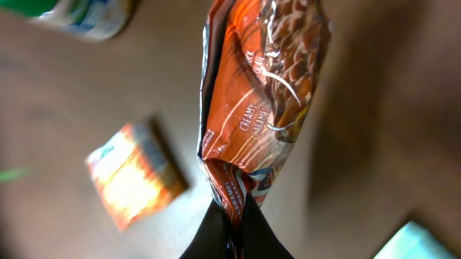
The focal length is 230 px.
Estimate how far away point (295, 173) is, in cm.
17.0
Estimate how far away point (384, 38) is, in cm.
14.5
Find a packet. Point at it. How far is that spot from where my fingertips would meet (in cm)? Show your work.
Where the fingertips would meet: pixel (227, 214), depth ≈ 9.5 cm
Packet: pixel (266, 35), depth ≈ 7.8 cm
Ahead = object depth − fingertip depth = 7.8 − 9.5 = -1.7 cm
Right of the fingertips ≈ 1.3 cm
Down from the fingertips ≈ -6.6 cm
Straight-line distance = √(ahead² + right² + down²) = √((-1.7)² + 1.3² + (-6.6)²) = 6.9 cm
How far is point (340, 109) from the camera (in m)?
0.157
